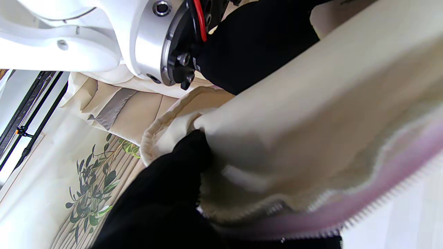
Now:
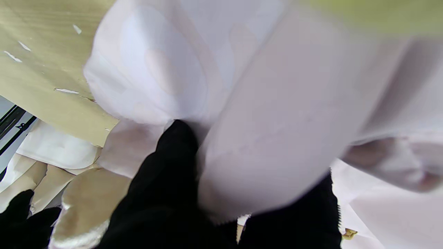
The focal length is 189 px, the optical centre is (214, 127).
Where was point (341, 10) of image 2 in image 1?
out of view
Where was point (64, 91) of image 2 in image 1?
out of view
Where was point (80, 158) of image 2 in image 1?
[122, 74]
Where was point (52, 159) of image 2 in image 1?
[100, 76]
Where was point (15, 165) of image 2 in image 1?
[73, 79]
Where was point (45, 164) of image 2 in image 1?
[95, 80]
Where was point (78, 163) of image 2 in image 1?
[121, 78]
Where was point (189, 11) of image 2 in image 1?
out of view
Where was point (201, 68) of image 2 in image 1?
out of view
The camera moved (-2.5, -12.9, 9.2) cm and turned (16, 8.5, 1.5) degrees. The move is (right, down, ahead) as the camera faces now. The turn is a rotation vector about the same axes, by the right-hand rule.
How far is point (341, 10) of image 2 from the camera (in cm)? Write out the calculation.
Match in image 1: out of view, so can't triangulate
Estimated depth ≈ 7.3 cm
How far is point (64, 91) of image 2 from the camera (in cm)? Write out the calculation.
Match in image 1: out of view, so can't triangulate
Estimated depth ≈ 33.4 cm
